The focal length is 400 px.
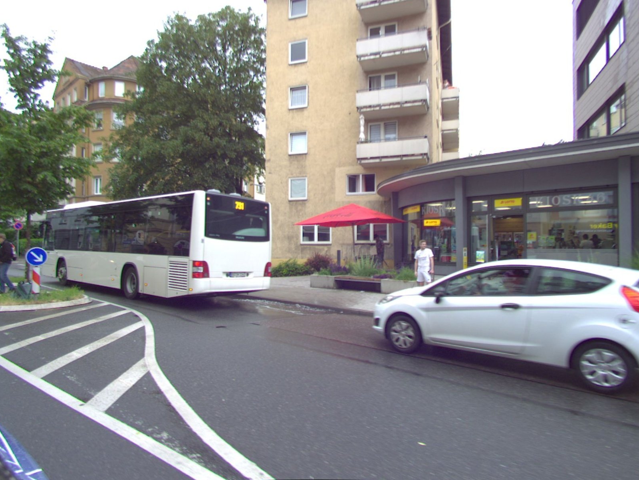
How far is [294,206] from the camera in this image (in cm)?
2394

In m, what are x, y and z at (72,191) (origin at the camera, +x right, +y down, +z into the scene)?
(-6.61, -1.27, 10.62)

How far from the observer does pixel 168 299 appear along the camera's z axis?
10.1m

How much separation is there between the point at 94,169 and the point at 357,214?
377 inches

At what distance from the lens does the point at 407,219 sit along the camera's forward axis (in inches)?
774

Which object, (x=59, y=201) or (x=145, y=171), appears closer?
(x=59, y=201)

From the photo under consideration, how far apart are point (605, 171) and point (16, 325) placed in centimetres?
1586

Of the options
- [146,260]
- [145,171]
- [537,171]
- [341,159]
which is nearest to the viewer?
[146,260]

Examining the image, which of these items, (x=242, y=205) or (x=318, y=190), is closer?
(x=242, y=205)

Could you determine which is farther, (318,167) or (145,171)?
(145,171)

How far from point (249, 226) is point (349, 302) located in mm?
3612

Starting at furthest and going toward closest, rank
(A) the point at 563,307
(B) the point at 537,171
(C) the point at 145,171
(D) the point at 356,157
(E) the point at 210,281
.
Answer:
(C) the point at 145,171, (D) the point at 356,157, (B) the point at 537,171, (E) the point at 210,281, (A) the point at 563,307

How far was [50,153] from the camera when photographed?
952cm

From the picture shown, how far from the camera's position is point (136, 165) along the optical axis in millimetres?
25155

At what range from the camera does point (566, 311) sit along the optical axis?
457 cm

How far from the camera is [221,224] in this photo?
31.2 ft

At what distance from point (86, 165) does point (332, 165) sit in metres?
14.4

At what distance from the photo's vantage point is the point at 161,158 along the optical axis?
25854 mm

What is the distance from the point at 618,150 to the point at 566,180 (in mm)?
1748

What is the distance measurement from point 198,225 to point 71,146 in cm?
403

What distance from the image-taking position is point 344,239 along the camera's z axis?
75.2 ft

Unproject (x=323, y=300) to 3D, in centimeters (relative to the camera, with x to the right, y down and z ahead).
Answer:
(11, 175, 1193)

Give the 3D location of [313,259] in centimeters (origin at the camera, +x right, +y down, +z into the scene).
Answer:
(-33, 101, 2092)
